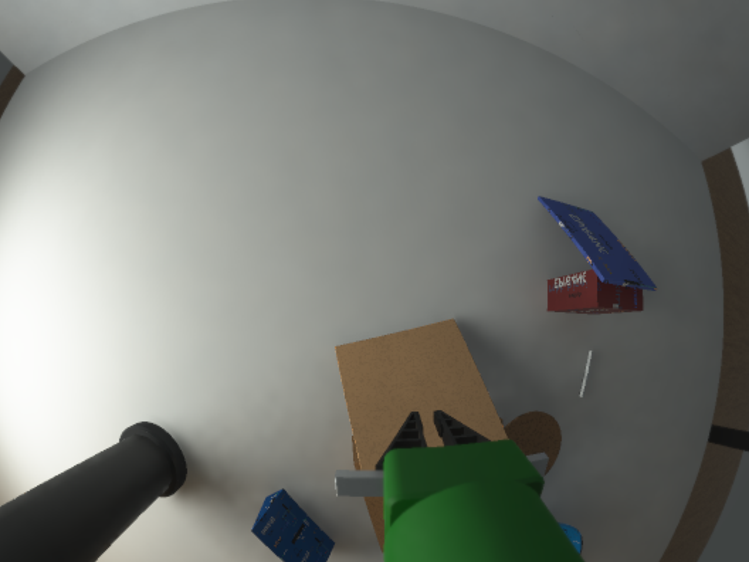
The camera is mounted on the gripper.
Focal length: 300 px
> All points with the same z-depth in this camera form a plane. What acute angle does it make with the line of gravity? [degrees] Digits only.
80
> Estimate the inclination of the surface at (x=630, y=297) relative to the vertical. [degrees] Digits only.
90
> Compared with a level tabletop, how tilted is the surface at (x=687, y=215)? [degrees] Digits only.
0
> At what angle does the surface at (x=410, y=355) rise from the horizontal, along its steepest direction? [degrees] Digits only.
36
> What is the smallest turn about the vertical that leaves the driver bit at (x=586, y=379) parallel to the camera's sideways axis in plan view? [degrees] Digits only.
76
